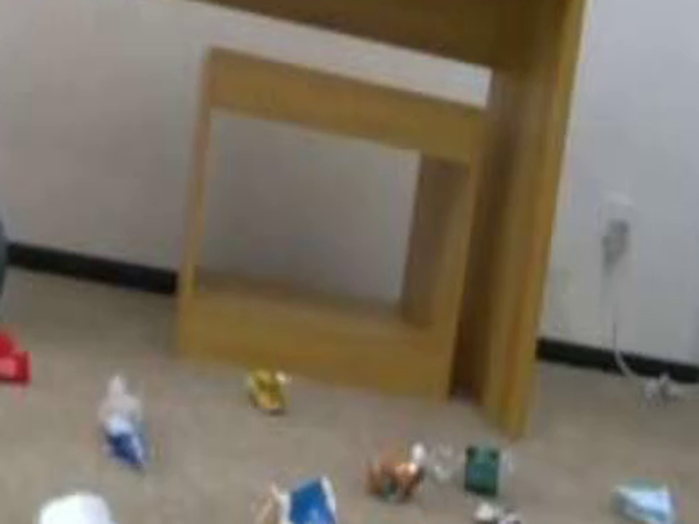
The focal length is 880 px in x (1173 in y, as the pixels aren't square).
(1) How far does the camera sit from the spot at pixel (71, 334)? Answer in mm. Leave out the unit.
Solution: 1717
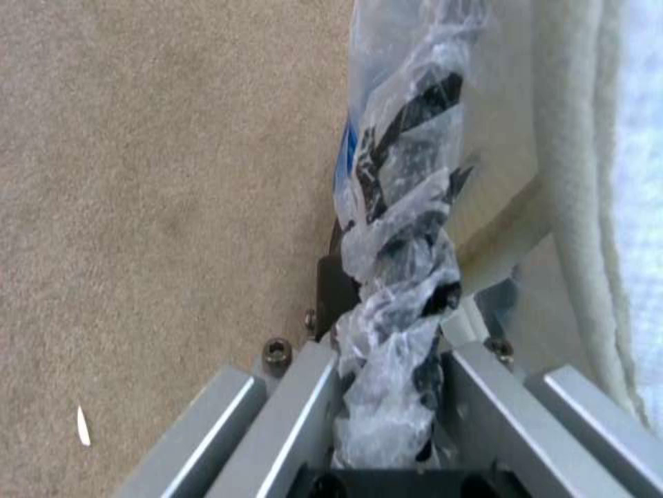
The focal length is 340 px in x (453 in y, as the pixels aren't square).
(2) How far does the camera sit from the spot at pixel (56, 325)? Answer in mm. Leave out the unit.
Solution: 313
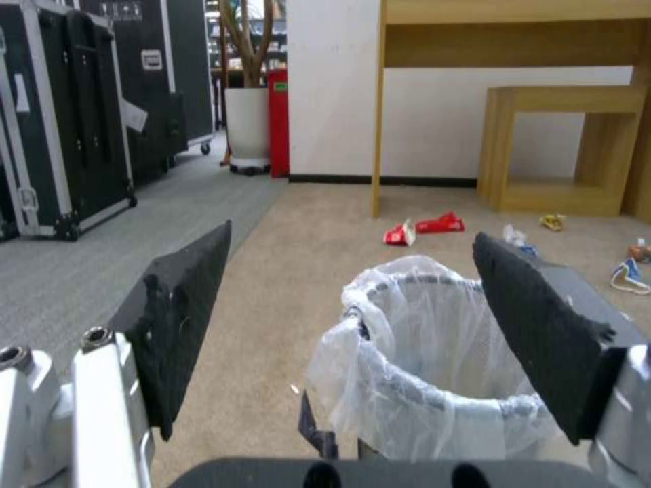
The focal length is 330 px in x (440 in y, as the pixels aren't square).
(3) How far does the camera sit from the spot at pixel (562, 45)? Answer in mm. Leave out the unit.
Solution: 1663
